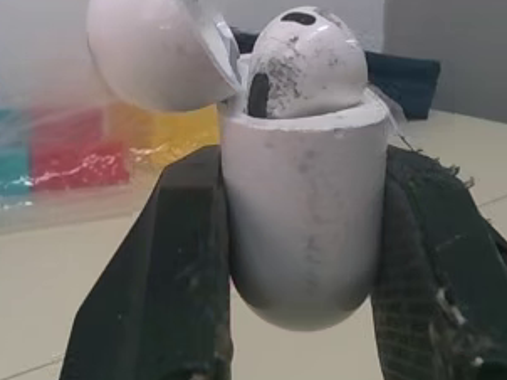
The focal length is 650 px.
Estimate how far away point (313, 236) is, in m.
0.075
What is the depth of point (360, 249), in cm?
7.7
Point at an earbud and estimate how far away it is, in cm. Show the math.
Pixel: (309, 63)
Endpoints: (250, 63), (365, 63)
Size in pixels = 365 - 250 = 115 px
Real size ~ 1.4 cm
Depth = focal length * real size / size in pixels = 650 * 1.4 / 115 = 7.9 cm
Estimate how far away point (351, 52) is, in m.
0.077
